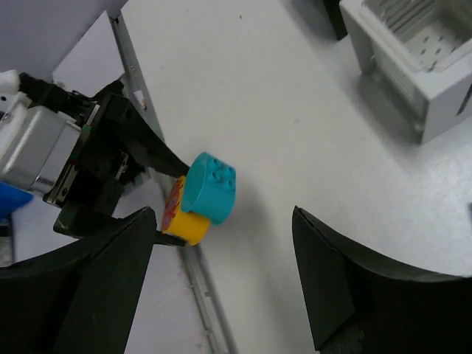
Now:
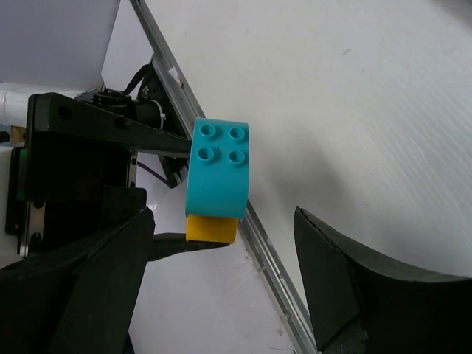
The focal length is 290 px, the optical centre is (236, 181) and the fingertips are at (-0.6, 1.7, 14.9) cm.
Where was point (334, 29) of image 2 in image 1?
[291, 103]
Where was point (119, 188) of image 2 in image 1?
[113, 178]
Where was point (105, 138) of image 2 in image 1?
[126, 137]
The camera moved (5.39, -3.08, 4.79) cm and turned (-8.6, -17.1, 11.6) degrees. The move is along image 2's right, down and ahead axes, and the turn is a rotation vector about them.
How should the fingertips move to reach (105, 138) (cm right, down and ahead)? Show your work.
Same point in image 1: (126, 137)
Lens distortion: small
Without the rotation = (126, 137) rotated by (8.6, 17.1, -11.6) degrees = (205, 110)
Parallax in x = 205 − 105 = 100 px
Pixels from centre = 205 − 236 = -31 px
Depth = (focal length × move right − pixels from centre × move ahead) / parallax = (290 × 5.39 − (-31) × 4.79) / 100 = (1563.1 − (-148.49)) / 100 = 1711.59 / 100 = 17.1 cm
Right of the camera = (x − centre x) × depth / focal length = (105 − 236) × 17.1 / 290 = -7.7 cm
Down from the camera = (y − centre y) × depth / focal length = (138 − 181) × 17.1 / 290 = -2.5 cm
From the fingertips = (right, down, depth) − fingertips = (-7.7, -2.5, 17.1) − (-0.6, 1.7, 14.9) = (-7.1, -4.2, 2.2) cm
Between the fingers? no
